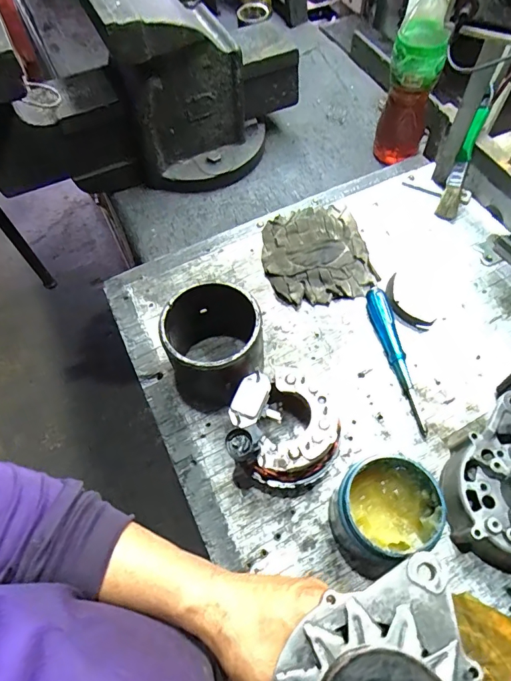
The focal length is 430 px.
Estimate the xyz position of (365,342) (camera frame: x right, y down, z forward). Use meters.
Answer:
(0.145, 0.003, 0.561)

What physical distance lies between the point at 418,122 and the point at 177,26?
408 millimetres

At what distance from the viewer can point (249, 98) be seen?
2.298 feet

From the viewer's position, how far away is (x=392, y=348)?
54.2cm

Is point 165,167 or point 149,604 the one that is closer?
point 149,604

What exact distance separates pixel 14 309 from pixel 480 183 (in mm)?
1611

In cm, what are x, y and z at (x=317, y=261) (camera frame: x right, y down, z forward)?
(8.9, -11.4, 61.2)

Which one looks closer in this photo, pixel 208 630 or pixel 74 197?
pixel 208 630

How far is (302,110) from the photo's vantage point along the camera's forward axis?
833mm

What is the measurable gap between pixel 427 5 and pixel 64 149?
557 mm

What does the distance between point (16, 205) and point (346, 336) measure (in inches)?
69.62

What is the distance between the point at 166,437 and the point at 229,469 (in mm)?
87

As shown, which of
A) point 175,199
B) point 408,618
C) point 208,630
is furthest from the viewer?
point 175,199

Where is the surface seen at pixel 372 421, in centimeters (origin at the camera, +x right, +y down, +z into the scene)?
(14.1, 9.8, 51.2)

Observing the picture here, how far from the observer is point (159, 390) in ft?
1.78

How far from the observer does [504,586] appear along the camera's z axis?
426 millimetres

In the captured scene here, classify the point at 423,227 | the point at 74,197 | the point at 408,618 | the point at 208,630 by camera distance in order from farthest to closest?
the point at 74,197, the point at 423,227, the point at 208,630, the point at 408,618

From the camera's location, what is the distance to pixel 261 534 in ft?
1.50

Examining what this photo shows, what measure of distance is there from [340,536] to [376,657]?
0.670 ft

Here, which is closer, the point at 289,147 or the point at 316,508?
the point at 316,508

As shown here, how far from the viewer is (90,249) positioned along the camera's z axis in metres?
1.75

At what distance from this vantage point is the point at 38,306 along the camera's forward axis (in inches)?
64.06

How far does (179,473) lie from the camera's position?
49.6 centimetres
